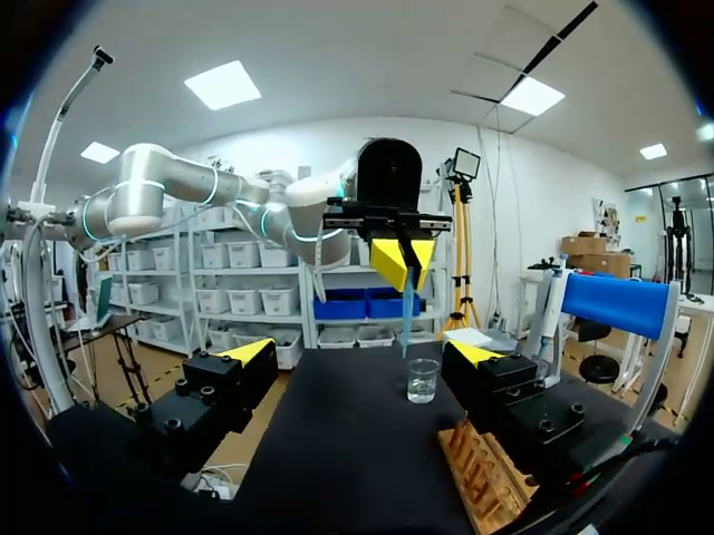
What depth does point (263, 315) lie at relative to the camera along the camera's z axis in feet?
6.186

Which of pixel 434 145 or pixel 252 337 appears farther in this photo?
pixel 434 145

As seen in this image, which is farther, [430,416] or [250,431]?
[250,431]

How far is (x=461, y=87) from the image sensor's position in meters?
1.675

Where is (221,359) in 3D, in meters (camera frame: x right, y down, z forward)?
(-0.051, 0.036, 0.070)

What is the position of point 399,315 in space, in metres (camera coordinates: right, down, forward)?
(0.299, 0.435, 1.798)

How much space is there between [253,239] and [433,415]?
237.2cm

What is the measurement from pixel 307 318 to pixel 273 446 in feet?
5.345

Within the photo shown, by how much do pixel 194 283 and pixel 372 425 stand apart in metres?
2.223

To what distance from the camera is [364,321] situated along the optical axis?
6.022 ft

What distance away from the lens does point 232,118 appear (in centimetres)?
203.5

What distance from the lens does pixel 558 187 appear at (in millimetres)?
2429

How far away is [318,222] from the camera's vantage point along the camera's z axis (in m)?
0.387

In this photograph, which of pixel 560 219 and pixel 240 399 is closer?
pixel 240 399

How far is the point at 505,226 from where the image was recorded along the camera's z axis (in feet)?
7.919

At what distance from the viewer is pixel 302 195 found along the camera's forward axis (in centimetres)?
36.4

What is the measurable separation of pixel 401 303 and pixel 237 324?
5.450ft

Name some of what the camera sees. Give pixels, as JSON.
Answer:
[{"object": "test tube", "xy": [407, 307]}]
